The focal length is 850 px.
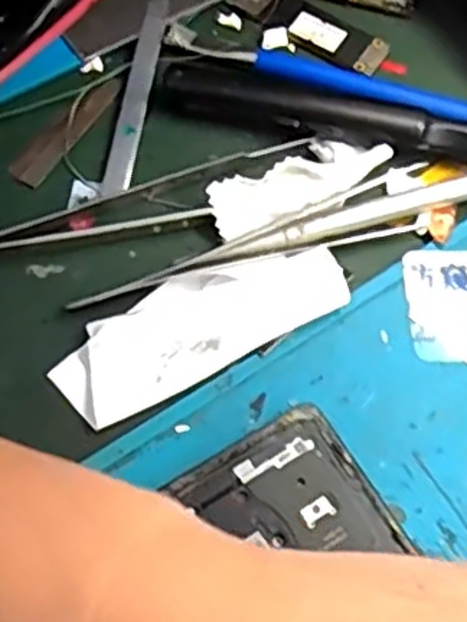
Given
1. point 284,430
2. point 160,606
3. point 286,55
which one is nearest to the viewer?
point 160,606

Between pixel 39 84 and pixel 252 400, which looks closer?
pixel 252 400

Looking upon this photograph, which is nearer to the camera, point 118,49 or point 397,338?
point 397,338

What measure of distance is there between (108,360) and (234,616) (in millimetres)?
118

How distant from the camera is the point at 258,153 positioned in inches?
11.90

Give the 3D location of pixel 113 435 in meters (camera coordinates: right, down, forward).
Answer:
(-0.036, 0.037, 0.260)

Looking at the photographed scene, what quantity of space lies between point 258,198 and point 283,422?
0.078 metres

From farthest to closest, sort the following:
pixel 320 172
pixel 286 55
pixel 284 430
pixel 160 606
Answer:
pixel 286 55 → pixel 320 172 → pixel 284 430 → pixel 160 606

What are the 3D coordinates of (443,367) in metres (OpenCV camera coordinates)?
(0.067, 0.018, 0.275)

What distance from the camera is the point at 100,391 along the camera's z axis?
0.866 ft

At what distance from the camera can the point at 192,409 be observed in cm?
26.3

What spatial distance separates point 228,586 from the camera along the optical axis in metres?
0.170

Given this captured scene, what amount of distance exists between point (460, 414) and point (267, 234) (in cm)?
8.4

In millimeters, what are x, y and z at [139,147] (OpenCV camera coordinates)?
(-34, -59, 302)

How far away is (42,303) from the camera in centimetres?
27.6

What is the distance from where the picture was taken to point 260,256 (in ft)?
0.931

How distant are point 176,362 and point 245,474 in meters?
0.043

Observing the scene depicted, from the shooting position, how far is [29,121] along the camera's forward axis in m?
0.305

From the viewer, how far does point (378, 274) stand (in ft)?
0.938

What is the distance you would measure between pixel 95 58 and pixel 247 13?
66 millimetres

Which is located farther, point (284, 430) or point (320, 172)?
point (320, 172)

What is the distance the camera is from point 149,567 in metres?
0.169

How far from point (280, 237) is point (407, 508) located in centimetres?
9.4
